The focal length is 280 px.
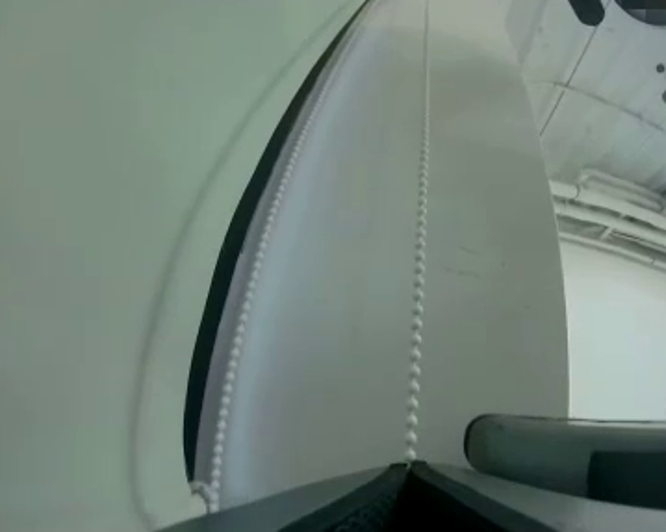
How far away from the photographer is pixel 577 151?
4.640 feet

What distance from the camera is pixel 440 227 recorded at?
0.601 ft

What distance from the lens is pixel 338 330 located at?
158 mm

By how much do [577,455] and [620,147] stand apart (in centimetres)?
229.1

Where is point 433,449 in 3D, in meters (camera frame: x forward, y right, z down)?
(0.119, 0.050, 0.096)

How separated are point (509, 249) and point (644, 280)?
104.43 inches

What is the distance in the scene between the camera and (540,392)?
0.395 feet

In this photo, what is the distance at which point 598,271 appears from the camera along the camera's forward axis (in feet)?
5.028

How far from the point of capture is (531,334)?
0.138 meters

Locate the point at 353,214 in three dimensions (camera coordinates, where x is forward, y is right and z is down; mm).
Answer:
(197, 13, -36)

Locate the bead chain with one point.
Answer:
(420, 230)

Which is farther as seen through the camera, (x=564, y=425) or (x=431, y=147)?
(x=431, y=147)

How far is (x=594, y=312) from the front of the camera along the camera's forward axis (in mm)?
1391

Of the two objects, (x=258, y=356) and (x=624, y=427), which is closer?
(x=624, y=427)

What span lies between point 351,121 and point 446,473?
0.266m

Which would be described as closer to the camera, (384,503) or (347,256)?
(384,503)

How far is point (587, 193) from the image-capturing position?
1.325 meters
